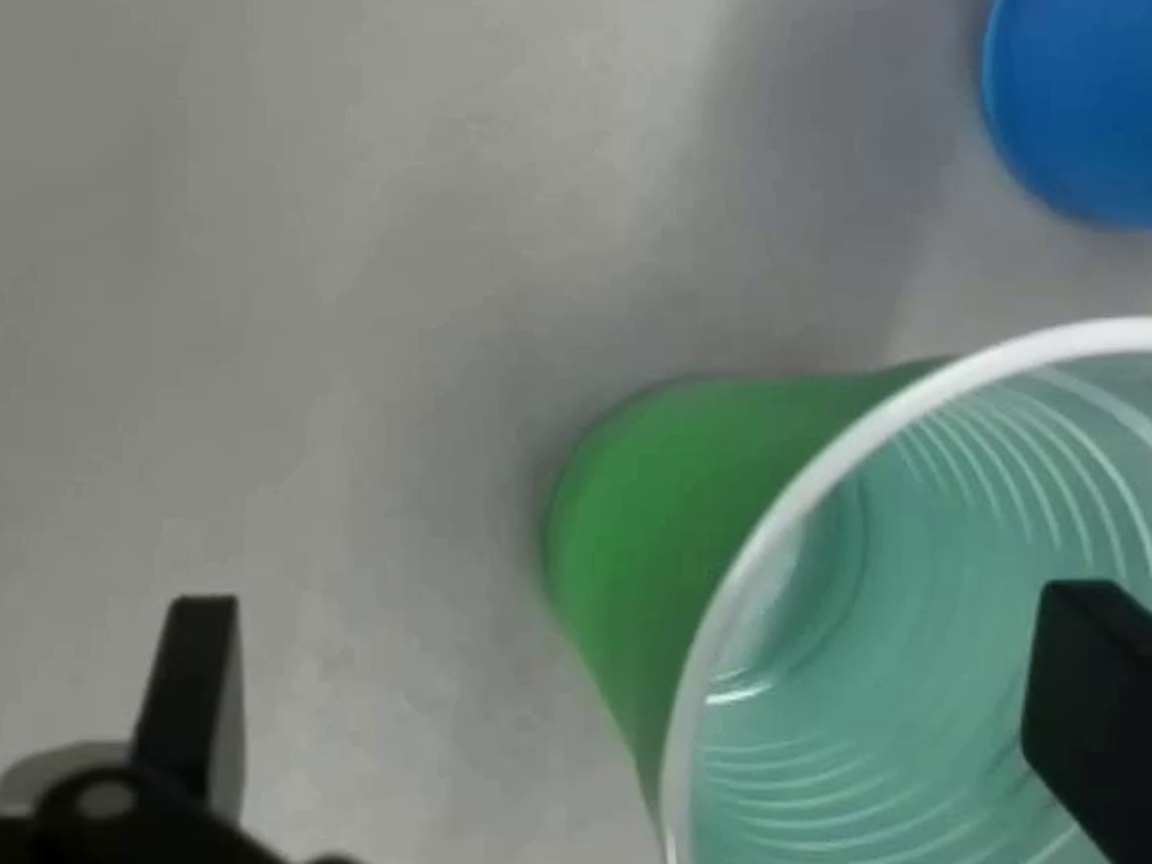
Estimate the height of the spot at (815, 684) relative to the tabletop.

16 mm.

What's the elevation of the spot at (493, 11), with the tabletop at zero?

0 mm.

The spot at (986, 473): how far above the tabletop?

41 mm.

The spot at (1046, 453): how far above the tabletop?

56 mm.

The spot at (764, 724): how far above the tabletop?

15 mm.

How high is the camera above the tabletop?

251 mm.

